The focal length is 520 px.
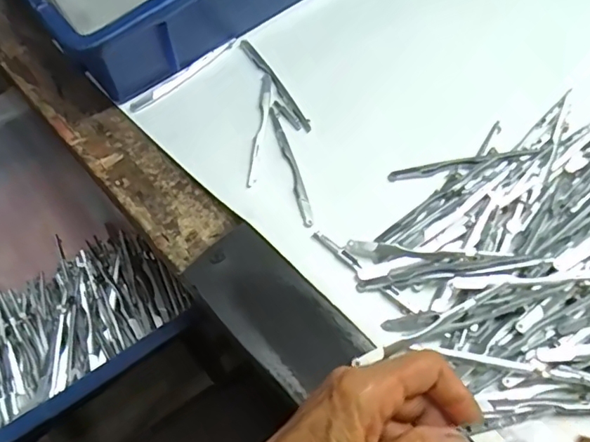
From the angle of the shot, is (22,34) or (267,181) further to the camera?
(22,34)

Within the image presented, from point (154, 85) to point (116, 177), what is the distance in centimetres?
8.4

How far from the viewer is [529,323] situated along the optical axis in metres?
0.305

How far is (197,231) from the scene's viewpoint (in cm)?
34.9

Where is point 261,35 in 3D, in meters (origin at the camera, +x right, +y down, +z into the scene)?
(-0.028, -0.153, 0.431)

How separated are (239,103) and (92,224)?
0.262 meters

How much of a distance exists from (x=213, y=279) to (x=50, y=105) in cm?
20.1

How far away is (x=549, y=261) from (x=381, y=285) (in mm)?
102

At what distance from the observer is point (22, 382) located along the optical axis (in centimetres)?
43.5

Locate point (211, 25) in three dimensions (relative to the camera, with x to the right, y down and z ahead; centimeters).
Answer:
(-6.3, -14.7, 39.4)

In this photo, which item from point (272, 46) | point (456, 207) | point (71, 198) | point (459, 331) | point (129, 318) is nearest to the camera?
point (459, 331)

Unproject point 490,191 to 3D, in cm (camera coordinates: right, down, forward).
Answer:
(13.2, -2.0, 35.2)

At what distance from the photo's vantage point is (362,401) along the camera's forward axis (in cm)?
21.6

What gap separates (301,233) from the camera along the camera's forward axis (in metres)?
0.342

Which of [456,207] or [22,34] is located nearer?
[456,207]

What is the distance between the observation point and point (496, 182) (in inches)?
14.01

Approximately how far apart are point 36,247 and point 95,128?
0.231 m

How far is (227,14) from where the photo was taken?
395 millimetres

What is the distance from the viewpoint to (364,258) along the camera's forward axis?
0.334 metres

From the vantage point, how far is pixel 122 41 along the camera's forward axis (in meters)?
0.341

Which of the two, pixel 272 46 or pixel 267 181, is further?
pixel 272 46

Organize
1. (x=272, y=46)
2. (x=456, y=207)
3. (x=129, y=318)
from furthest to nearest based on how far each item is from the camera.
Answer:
(x=129, y=318) > (x=272, y=46) > (x=456, y=207)

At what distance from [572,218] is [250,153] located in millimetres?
219
